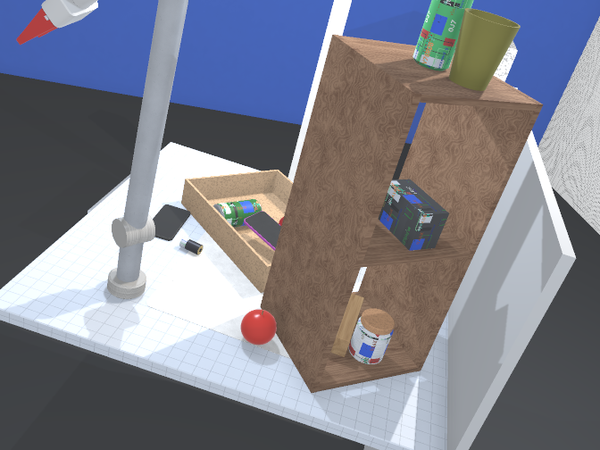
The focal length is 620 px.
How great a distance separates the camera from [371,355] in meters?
1.264

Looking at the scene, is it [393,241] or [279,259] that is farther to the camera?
[279,259]

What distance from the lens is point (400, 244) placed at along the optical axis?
1.126 metres

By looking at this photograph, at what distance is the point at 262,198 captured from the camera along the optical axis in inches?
70.67

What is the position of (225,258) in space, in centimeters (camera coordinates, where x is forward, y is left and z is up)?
(150.4, 17.9, -8.1)

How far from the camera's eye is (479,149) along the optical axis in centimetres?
113.2

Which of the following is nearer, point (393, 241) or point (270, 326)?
point (393, 241)

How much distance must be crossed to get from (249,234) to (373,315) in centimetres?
47.6

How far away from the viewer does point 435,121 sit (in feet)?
4.050

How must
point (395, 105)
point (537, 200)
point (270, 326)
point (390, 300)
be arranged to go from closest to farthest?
1. point (395, 105)
2. point (537, 200)
3. point (270, 326)
4. point (390, 300)

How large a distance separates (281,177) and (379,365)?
699 millimetres

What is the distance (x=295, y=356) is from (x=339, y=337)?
97 mm

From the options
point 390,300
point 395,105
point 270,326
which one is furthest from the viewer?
point 390,300

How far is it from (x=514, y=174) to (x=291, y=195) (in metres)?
0.484

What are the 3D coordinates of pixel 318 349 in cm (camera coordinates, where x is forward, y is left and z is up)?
(116.3, -3.4, -23.3)

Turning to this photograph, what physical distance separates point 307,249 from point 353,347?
0.248m

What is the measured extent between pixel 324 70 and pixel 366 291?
575mm

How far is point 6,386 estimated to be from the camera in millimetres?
2081

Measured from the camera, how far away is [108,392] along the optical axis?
2157mm

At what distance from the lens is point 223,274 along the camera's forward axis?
1448 millimetres

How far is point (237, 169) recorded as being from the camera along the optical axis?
192.3 centimetres

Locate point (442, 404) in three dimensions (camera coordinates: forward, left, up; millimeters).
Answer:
(1255, -288, -363)
